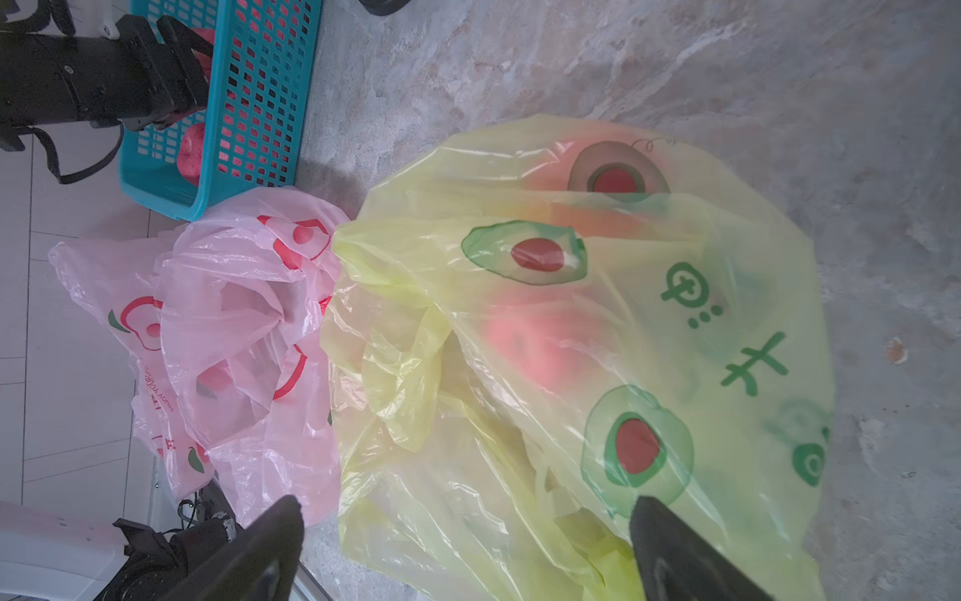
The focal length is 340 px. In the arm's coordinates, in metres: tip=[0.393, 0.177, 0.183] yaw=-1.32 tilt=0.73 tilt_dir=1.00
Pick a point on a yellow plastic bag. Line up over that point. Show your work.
Yellow plastic bag: pixel (575, 339)
Going straight down, the gripper lands at: (534, 452)
Error right in the image ≈ 0.017 m
Error up in the image ≈ 0.044 m
Image right, in the arm's axes = (cos(yaw), sin(yaw)) = (cos(-1.32), sin(-1.32)) = (0.248, -0.969)
Image up, in the arm's axes = (-sin(yaw), cos(yaw)) = (0.969, 0.248)
Move = error right × image right + error up × image up = 0.017 × (0.248, -0.969) + 0.044 × (0.969, 0.248) = (0.047, -0.006) m
Target = tip + move = (0.393, 0.177) + (0.047, -0.006) = (0.440, 0.171) m
Distance to move = √(0.047² + (-0.006)²) = 0.047 m
Lined up already (within 0.02 m)? 0.047 ≥ 0.02, so no
